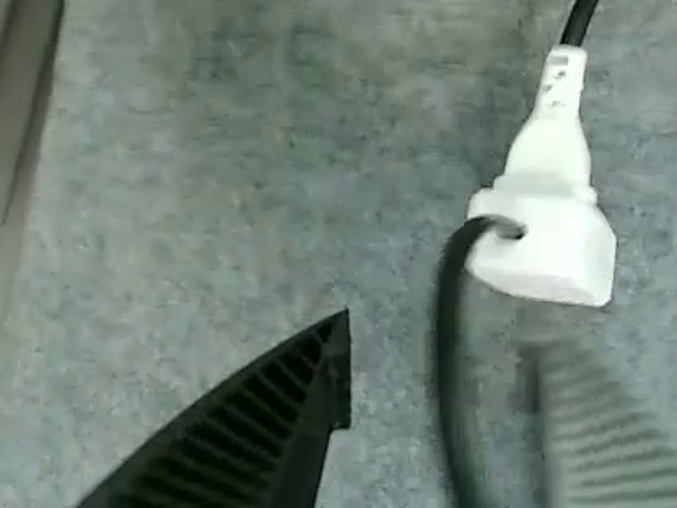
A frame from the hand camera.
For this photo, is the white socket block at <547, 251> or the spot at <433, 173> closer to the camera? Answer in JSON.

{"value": "white socket block at <547, 251>"}

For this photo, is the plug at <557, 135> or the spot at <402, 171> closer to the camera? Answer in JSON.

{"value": "plug at <557, 135>"}

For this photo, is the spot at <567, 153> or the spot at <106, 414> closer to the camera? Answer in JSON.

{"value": "spot at <567, 153>"}

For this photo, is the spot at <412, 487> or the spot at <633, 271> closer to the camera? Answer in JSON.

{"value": "spot at <633, 271>"}

